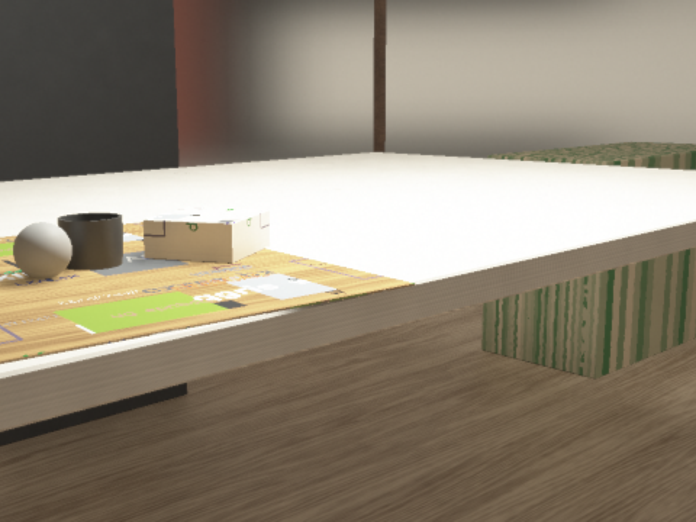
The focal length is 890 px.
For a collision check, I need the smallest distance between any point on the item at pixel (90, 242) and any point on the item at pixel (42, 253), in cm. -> 1.1 cm
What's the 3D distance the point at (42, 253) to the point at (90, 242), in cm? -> 5.1 cm
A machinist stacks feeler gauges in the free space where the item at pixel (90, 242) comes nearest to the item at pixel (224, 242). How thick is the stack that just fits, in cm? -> 1.8 cm
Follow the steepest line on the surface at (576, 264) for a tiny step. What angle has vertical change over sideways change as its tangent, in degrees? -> 90 degrees
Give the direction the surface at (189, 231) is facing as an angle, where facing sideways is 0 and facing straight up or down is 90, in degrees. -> 0 degrees
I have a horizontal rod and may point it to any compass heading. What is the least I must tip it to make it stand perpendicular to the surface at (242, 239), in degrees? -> 0 degrees
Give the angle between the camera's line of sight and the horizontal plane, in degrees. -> 11 degrees
